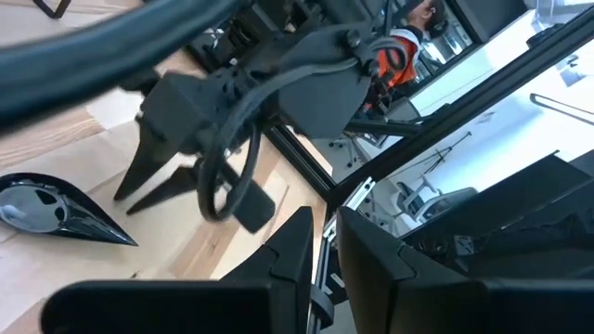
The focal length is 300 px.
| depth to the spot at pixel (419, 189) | 3549 millimetres |
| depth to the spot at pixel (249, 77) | 231 millimetres |
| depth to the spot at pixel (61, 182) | 233 millimetres |
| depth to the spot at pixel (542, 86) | 3547 millimetres |
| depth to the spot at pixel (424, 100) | 3972 millimetres |
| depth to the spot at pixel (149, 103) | 200 millimetres |
